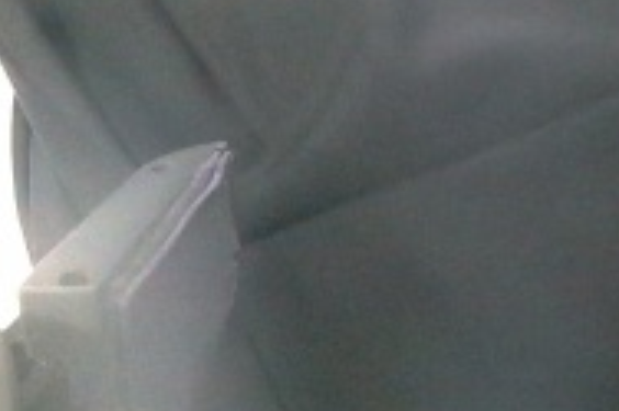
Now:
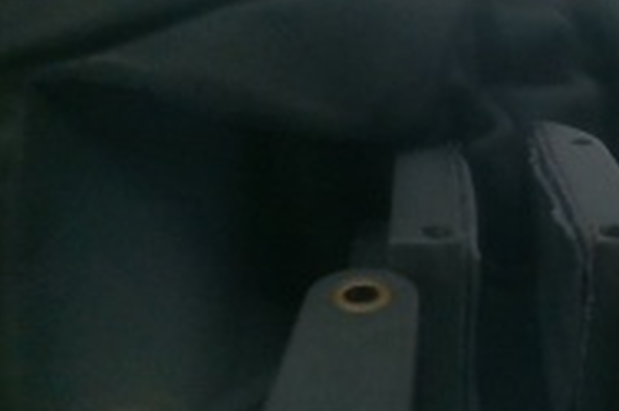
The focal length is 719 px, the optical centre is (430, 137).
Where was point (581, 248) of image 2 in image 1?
on the gripper
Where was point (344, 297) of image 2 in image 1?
on the gripper
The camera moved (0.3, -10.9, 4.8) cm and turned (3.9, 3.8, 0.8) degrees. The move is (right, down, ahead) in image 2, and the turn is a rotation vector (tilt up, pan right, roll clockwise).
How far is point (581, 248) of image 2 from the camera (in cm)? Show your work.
Match in image 1: it moves with the camera, so can't triangulate
Estimated depth ≈ 7.7 cm
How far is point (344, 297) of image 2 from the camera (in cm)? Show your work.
Match in image 1: it moves with the camera, so can't triangulate
Estimated depth ≈ 7.1 cm
